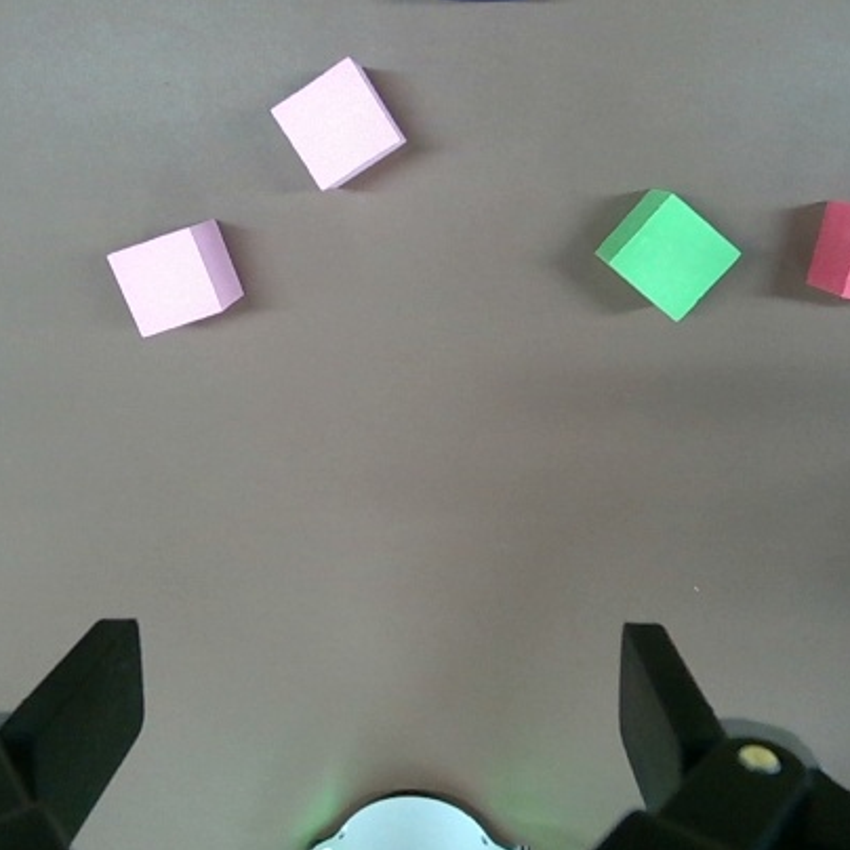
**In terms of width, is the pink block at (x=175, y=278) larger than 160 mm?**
no

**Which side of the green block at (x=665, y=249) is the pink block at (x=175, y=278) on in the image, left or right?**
left

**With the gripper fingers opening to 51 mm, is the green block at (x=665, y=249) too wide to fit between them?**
yes

